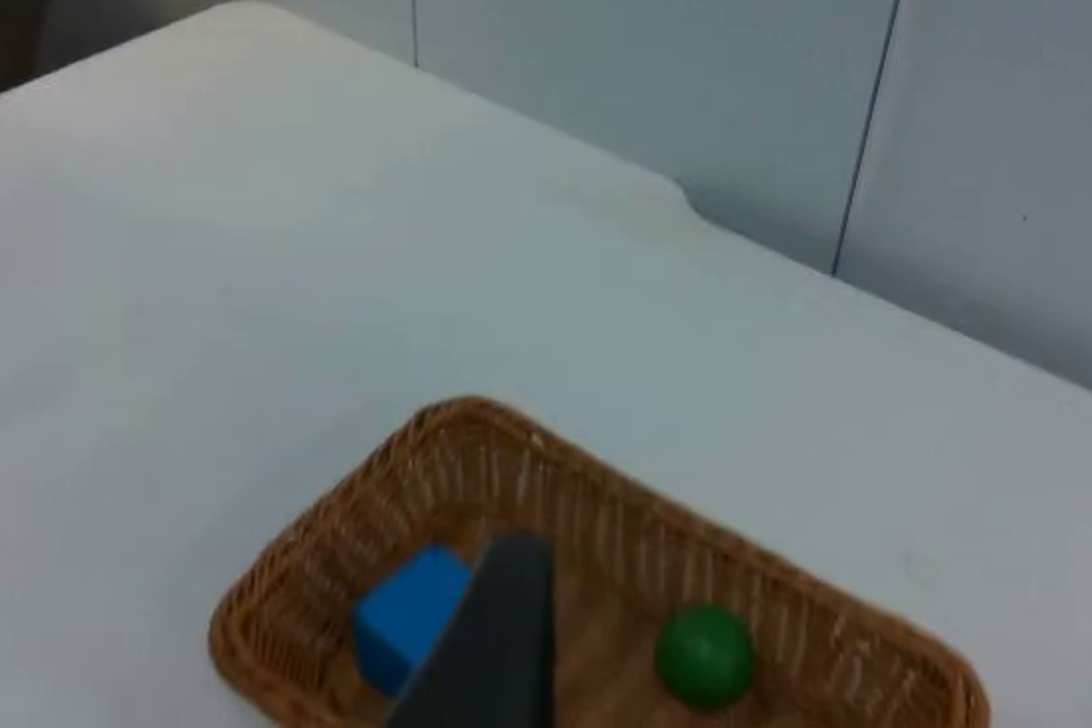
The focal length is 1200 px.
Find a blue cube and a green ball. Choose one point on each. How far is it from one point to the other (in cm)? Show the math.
Blue cube: at (401, 617), depth: about 51.6 cm
Green ball: at (704, 657), depth: about 52.9 cm
Offset in the image plane: about 13.2 cm
Depth offset = 52.9 - 51.6 = 1.3 cm
Straight-line distance = sqrt(offset in the image plane^2 + depth offset^2) = sqrt(13.2^2 + 1.3^2) = 13.3 cm
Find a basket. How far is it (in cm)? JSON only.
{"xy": [470, 471], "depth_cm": 62.2}
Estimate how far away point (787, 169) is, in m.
0.842
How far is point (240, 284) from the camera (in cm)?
79.7
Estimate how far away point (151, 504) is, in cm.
64.6
